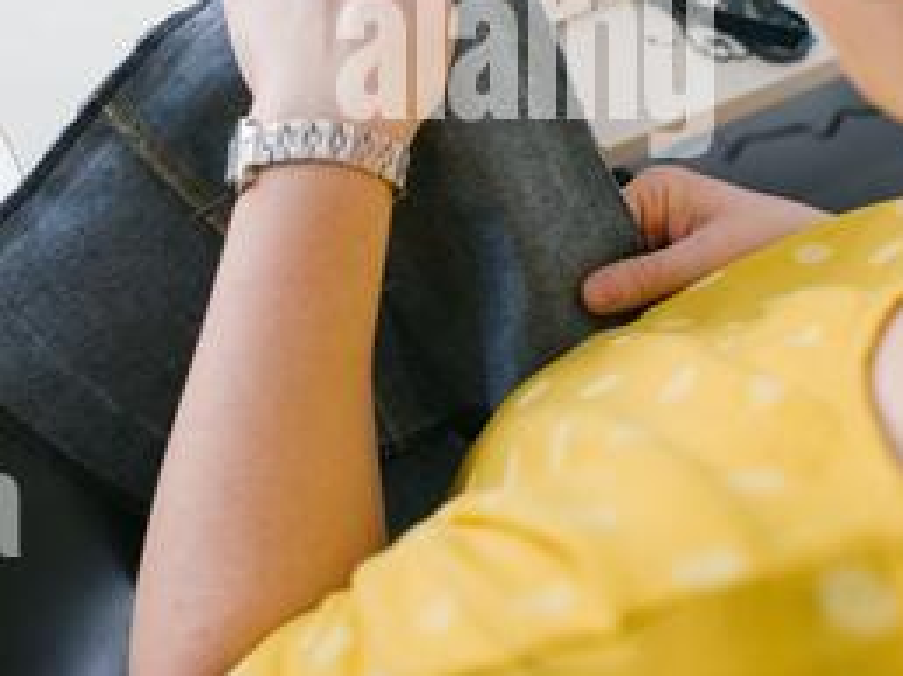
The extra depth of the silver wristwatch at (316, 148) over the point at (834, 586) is 14.5 cm.
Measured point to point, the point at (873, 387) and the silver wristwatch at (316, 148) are 21.6 cm apart.
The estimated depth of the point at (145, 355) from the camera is 83.7 cm.
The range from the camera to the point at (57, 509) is 84.1 cm.
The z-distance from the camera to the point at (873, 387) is 66.2 cm.
